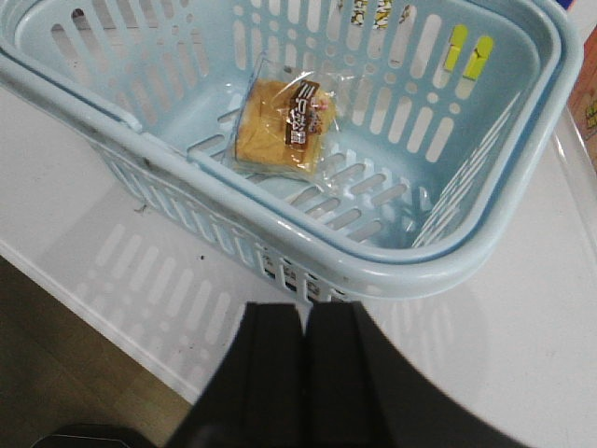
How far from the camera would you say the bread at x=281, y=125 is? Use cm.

Approximately 39.0 cm.

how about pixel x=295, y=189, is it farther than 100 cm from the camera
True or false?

False.

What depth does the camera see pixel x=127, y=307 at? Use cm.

Approximately 37.1 cm.

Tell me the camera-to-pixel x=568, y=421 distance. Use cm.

Approximately 33.7 cm.

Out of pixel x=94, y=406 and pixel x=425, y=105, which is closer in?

Pixel x=425, y=105.

